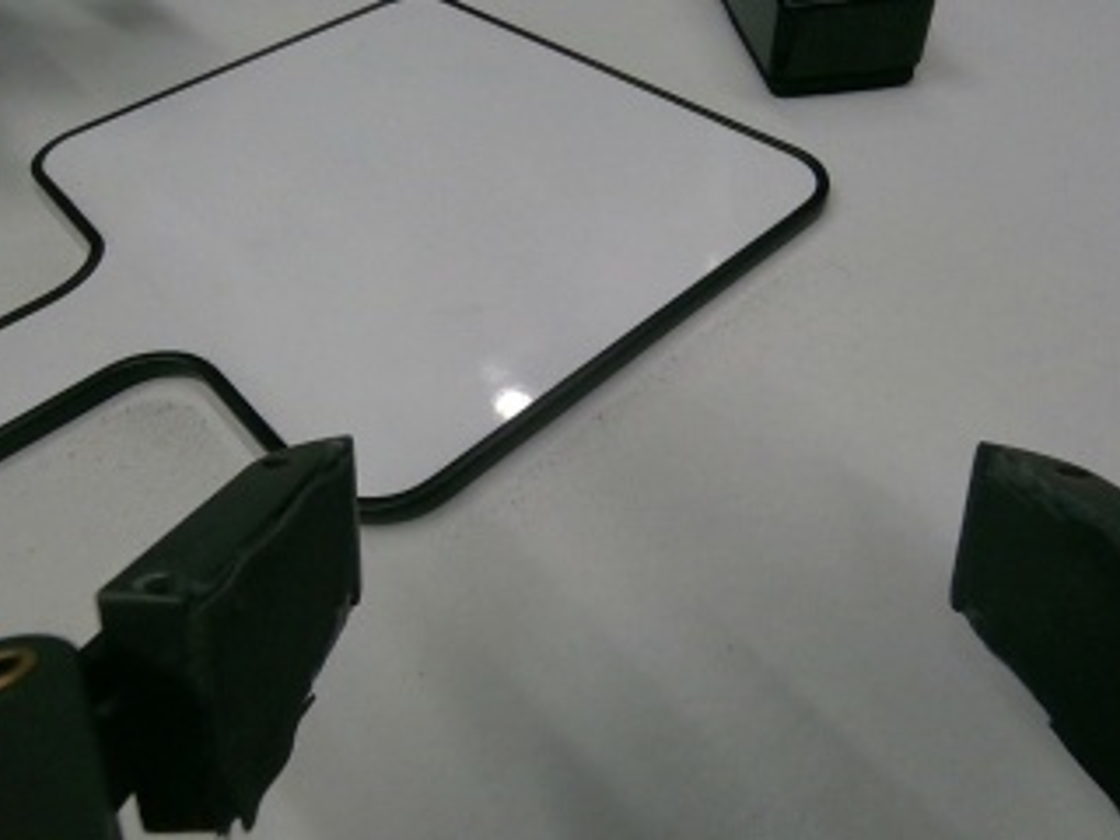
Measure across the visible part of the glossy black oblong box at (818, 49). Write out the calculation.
Real size: about 5.2 cm
Opposite edges: (750, 49), (922, 49)
Size in the image = 922 - 750 = 172 px
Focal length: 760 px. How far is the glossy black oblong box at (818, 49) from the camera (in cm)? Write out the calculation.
Distance = focal length * real size / size in the image = 760 * 5.2 / 172 = 23.0 cm
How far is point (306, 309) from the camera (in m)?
0.190
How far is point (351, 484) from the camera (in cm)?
9.1
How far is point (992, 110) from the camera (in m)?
0.232
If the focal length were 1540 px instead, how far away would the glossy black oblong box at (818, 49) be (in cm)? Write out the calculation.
Distance = focal length * real size / size in the image = 1540 * 5.2 / 172 = 46.6 cm
